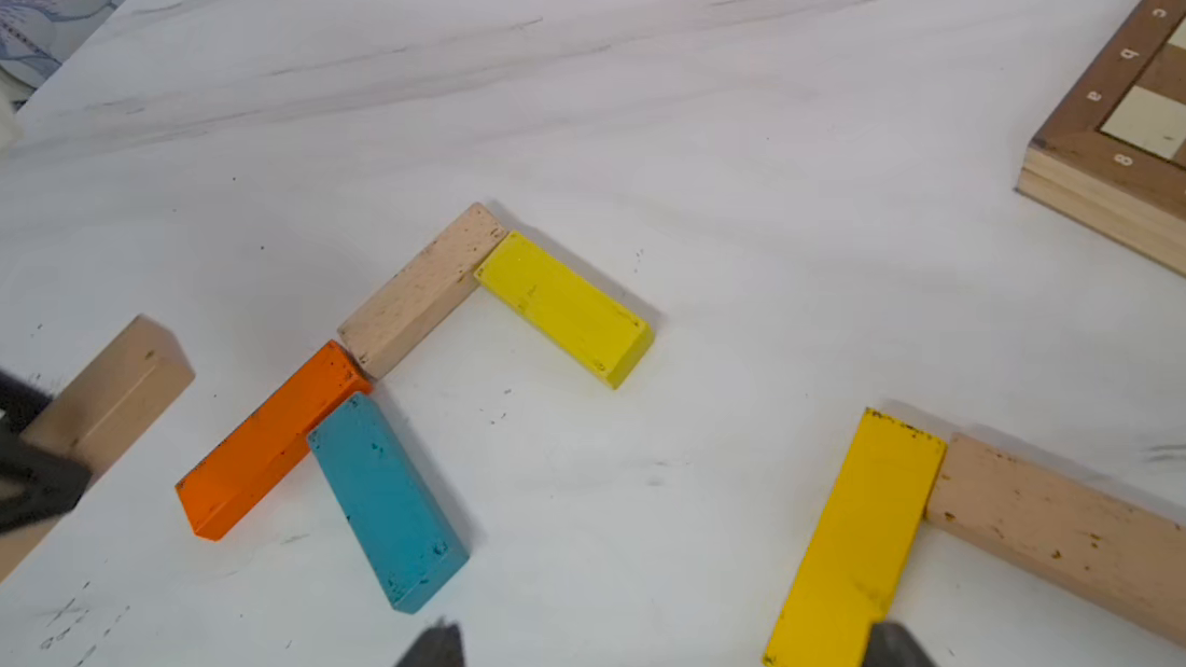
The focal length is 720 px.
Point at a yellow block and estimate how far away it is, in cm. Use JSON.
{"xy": [860, 535], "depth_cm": 24.6}
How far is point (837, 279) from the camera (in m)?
0.313
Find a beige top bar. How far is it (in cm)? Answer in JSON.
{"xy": [1090, 541], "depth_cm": 22.9}
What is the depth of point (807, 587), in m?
0.242
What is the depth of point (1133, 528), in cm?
22.8
